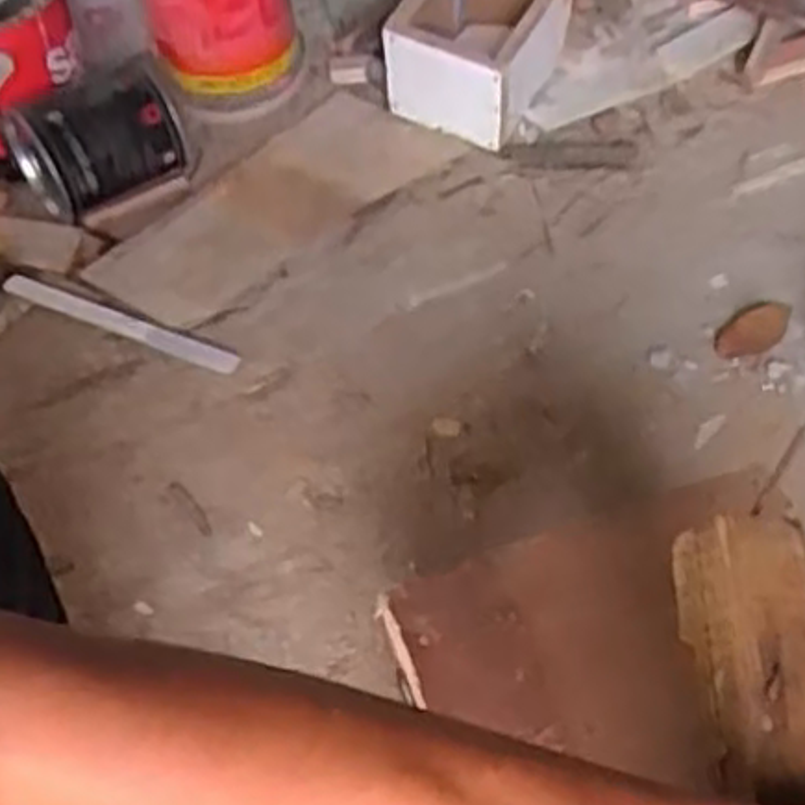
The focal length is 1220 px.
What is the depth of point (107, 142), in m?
1.076
